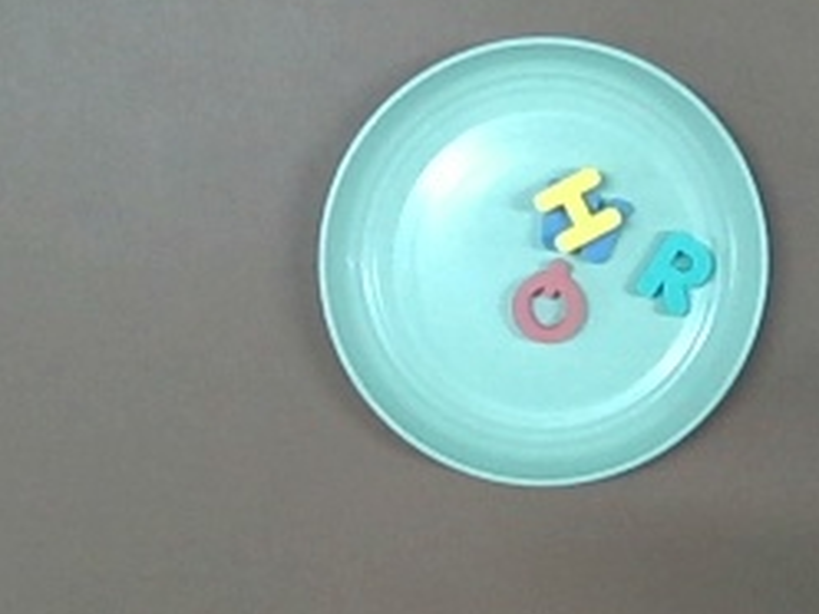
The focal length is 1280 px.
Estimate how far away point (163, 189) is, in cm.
59.3
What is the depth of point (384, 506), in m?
0.607
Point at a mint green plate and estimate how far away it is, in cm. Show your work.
Pixel: (430, 242)
Endpoints: (321, 260), (767, 260)
Size in pixels = 767 − 321 = 446 px
True size ≈ 19.9 cm
Depth = focal length × true size / size in pixels = 1280 × 19.9 / 446 = 57.1 cm
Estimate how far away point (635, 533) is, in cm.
60.7
